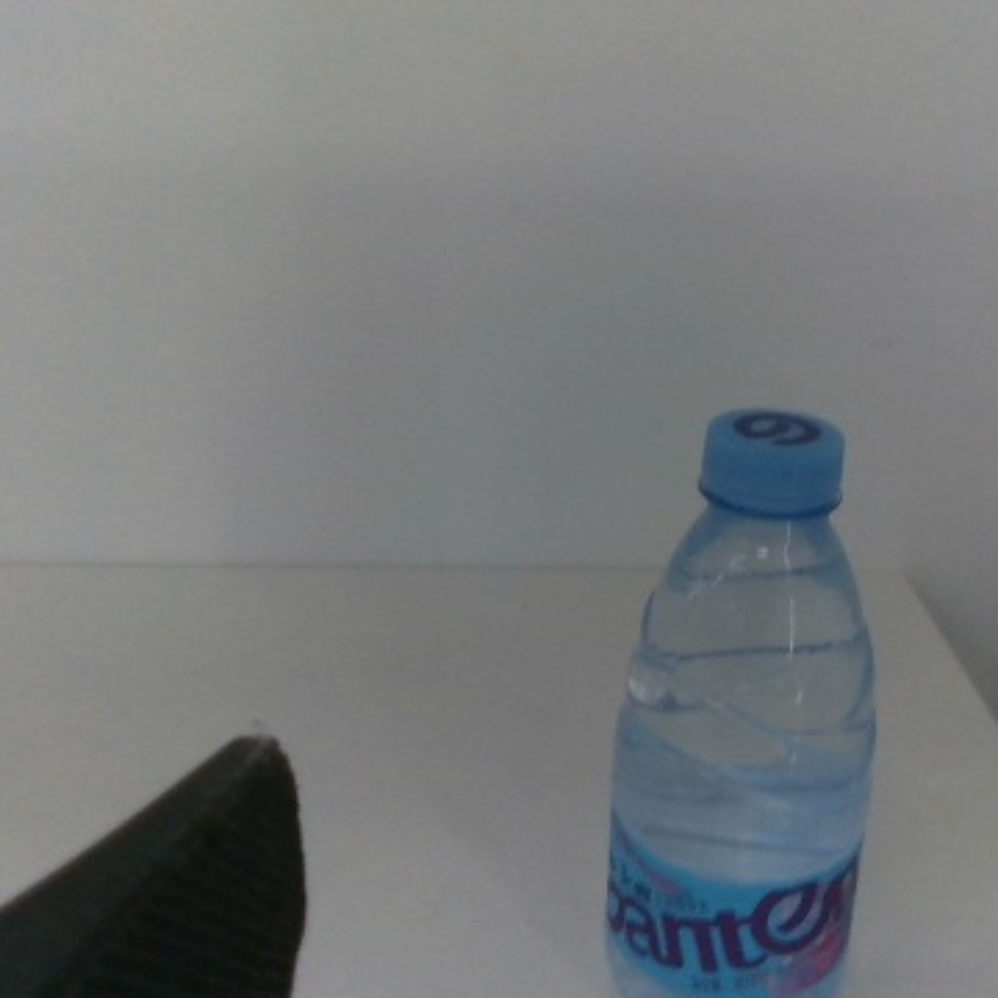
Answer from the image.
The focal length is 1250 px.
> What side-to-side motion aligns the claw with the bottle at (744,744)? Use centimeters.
Right by 2.5 centimeters.
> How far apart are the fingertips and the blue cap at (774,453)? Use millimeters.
169 millimeters.
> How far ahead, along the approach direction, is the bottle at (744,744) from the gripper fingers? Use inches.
6.4 inches.
